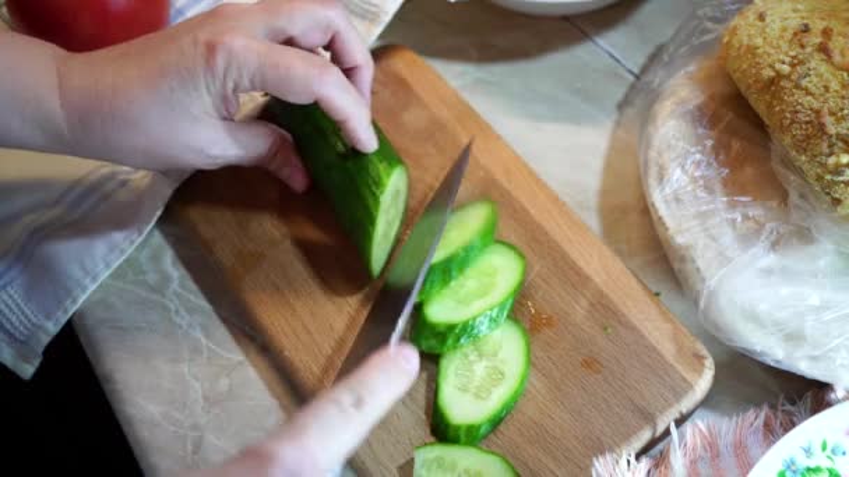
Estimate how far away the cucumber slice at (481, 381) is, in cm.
53.8
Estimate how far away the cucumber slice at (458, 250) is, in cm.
55.7
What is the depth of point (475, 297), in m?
0.549
